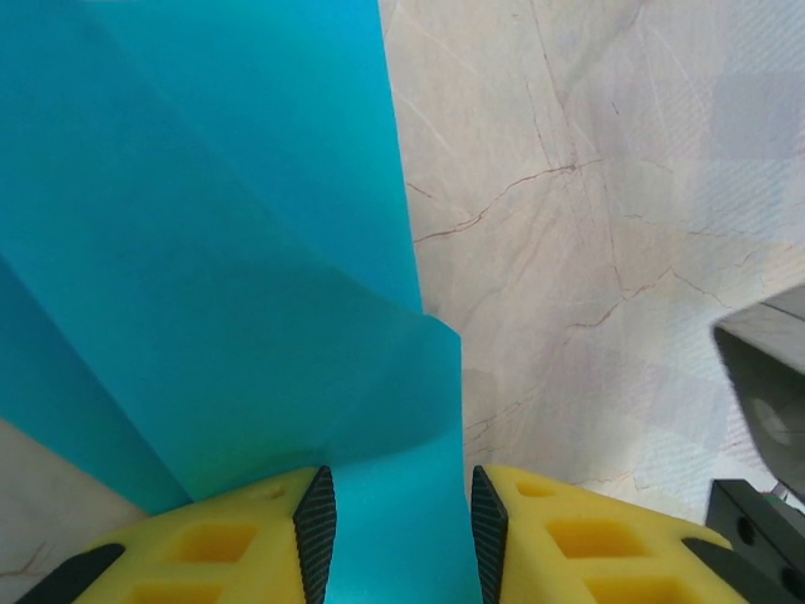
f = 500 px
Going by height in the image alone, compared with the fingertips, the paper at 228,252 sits higher.
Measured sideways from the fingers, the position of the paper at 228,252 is 0.025 meters left.
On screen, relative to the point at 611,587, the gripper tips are higher.
